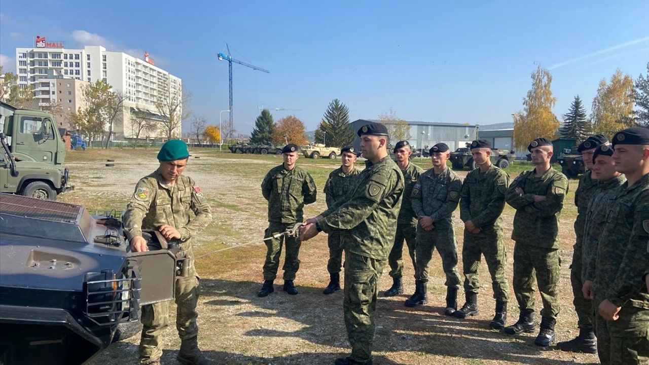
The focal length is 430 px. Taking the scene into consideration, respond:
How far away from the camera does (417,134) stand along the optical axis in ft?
234

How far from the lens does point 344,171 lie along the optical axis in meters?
5.61

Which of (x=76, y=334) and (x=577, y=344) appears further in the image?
(x=577, y=344)

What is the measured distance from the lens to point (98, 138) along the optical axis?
209ft

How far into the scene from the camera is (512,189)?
4.14m

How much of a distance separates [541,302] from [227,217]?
268 inches

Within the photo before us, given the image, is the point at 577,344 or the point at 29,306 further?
the point at 577,344

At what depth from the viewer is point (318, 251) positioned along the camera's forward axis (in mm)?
7039

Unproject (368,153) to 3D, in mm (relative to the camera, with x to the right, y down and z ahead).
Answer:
(348, -227, 3416)

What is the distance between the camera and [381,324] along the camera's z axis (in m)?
4.27

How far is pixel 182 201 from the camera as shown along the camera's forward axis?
3.44 m

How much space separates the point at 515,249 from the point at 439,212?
2.76ft

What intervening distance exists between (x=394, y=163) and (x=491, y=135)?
79929 millimetres

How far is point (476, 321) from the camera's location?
437 centimetres

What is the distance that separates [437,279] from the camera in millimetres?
5738

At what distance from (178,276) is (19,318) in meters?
1.40

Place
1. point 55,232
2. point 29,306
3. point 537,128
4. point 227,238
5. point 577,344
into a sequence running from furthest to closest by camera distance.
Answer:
point 537,128, point 227,238, point 577,344, point 55,232, point 29,306

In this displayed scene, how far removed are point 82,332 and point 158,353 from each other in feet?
4.24

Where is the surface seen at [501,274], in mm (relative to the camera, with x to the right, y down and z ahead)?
(1759, 908, 4273)

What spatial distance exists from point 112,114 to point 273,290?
178 ft

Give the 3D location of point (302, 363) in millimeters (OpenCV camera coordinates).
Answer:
(-172, 1443, 3438)

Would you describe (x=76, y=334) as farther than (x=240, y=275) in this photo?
No

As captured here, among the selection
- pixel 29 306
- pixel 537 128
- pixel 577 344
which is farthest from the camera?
pixel 537 128
